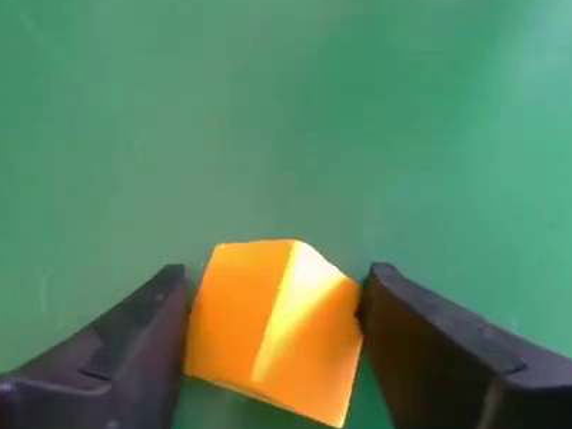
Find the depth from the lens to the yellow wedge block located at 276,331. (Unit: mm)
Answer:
Around 93 mm.
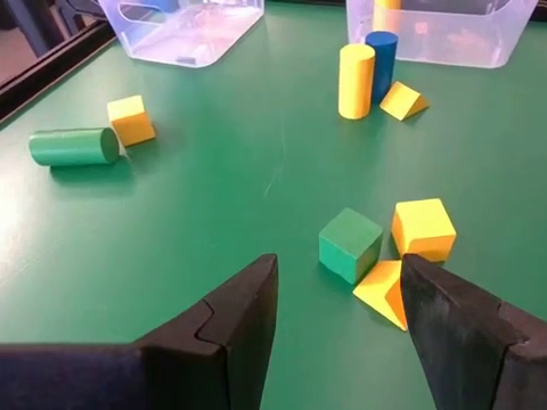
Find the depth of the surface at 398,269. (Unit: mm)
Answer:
Around 219 mm.
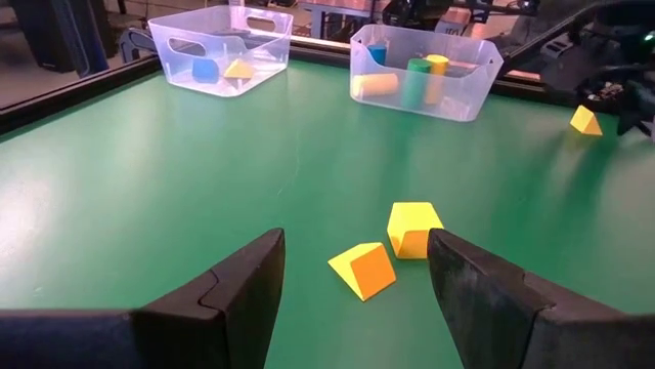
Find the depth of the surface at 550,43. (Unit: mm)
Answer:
Around 400 mm.
